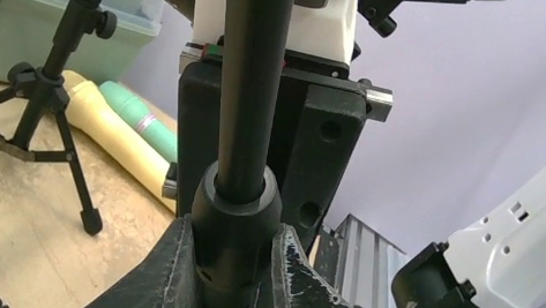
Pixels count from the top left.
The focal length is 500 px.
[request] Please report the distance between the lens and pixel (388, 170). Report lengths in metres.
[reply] About 0.688 metres.
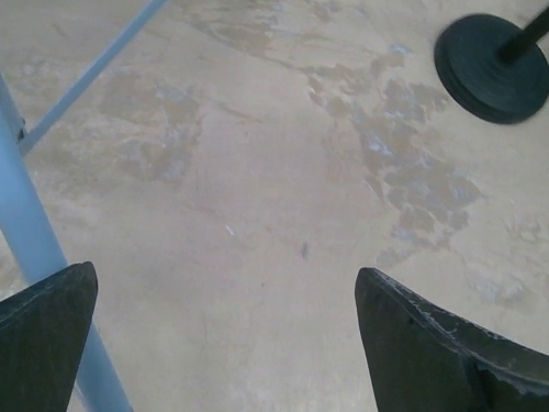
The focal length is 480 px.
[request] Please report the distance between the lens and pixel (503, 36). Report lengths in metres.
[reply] About 0.428 metres.
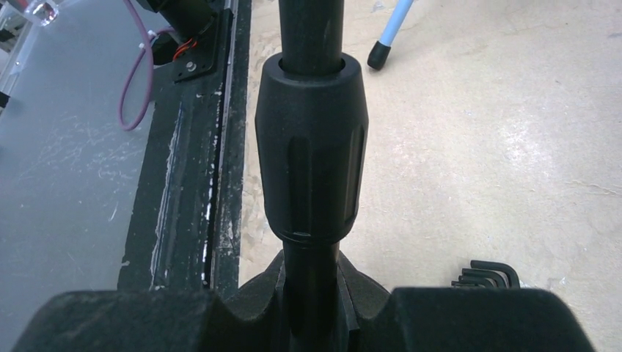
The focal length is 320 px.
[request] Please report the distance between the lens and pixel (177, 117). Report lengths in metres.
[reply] About 0.428 metres.
